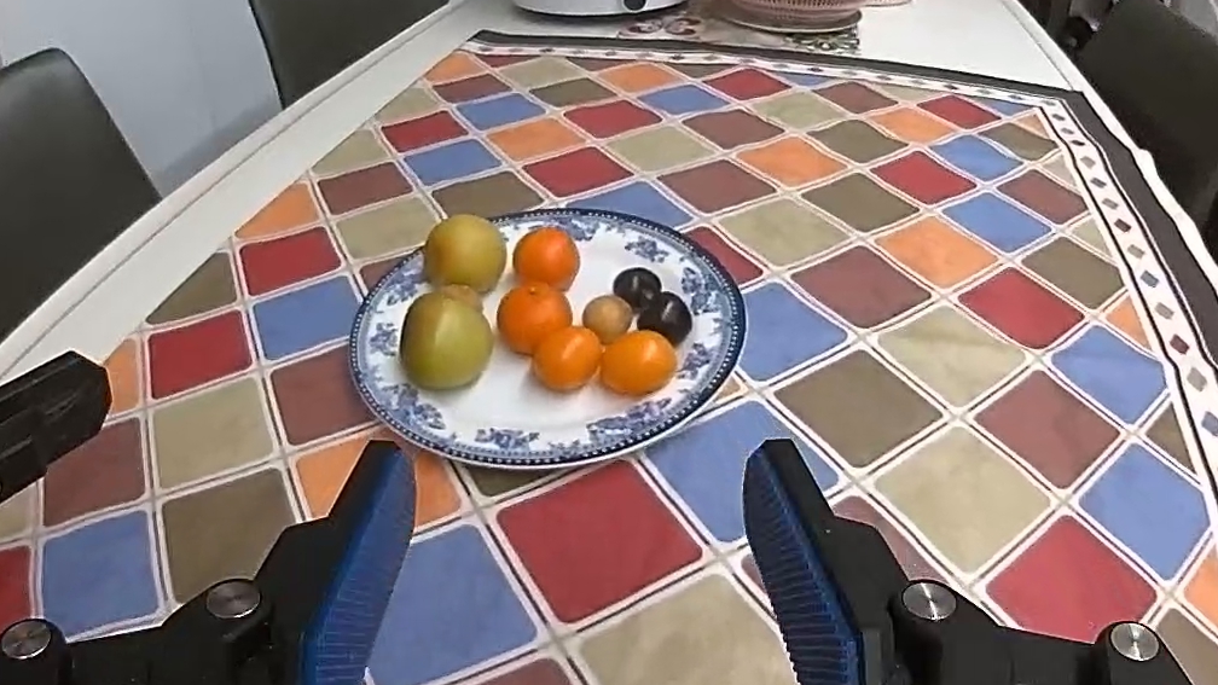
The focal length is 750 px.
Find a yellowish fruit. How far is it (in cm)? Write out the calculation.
Pixel: (463, 249)
Opposite edges: (423, 246), (507, 258)
Apparent size = √((507 − 423)² + (258 − 246)²) = 85 px
Real size ≈ 5.0 cm
Distance from the camera = focal length × real size ÷ apparent size = 750 × 5.0 ÷ 85 = 44.1 cm
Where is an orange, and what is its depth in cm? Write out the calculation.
Pixel: (531, 315)
Opposite edges: (501, 337), (560, 292)
Apparent size = √((560 − 501)² + (337 − 292)²) = 74 px
Real size ≈ 3.9 cm
Distance from the camera = focal length × real size ÷ apparent size = 750 × 3.9 ÷ 74 = 39.5 cm
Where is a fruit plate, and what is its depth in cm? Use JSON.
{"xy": [504, 418], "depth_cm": 35.8}
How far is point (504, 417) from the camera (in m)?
0.360
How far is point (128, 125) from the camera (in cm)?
104.2
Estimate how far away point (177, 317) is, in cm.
44.8
